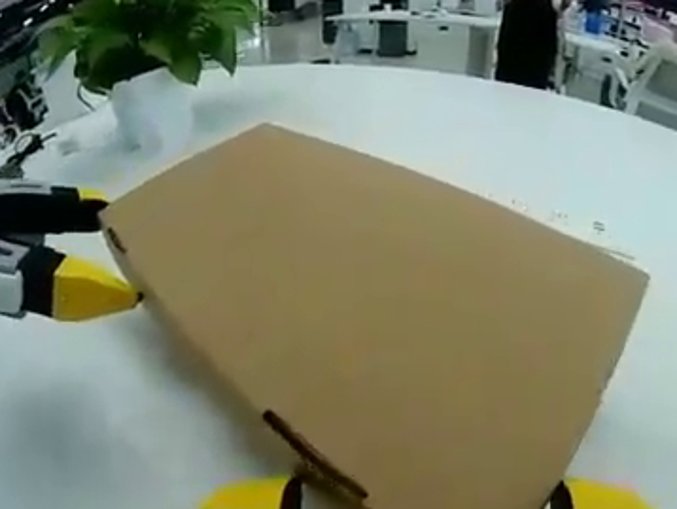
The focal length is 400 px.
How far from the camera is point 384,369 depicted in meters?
0.12

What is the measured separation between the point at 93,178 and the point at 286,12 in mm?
6007

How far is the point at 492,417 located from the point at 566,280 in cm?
6.8

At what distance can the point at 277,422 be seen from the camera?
0.11 m

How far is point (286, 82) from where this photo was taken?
0.85m

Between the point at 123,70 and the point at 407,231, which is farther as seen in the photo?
the point at 123,70

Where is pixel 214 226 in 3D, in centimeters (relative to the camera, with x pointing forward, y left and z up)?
(19.2, 6.2, 1.5)

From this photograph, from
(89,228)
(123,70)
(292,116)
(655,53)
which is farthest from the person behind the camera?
(655,53)

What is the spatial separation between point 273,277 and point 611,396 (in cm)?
20.6

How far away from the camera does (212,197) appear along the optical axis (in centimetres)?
21.5

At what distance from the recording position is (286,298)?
14.7cm

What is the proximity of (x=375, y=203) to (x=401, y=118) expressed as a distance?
0.43 metres

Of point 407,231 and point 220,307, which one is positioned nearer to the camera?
point 220,307

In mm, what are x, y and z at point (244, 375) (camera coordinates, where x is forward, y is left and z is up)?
(122, 31, -38)

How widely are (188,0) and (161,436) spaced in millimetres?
566

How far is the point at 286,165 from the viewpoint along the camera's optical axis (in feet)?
0.76

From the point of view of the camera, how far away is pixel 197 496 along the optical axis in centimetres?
17.2

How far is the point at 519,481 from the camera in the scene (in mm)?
83

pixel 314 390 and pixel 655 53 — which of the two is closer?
pixel 314 390

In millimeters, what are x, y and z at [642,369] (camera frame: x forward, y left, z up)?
(199, -198, -72)

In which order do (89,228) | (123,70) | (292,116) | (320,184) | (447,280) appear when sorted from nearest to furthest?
(447,280), (320,184), (89,228), (123,70), (292,116)

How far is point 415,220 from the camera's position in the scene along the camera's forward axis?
0.18 meters

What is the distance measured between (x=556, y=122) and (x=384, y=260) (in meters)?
0.59
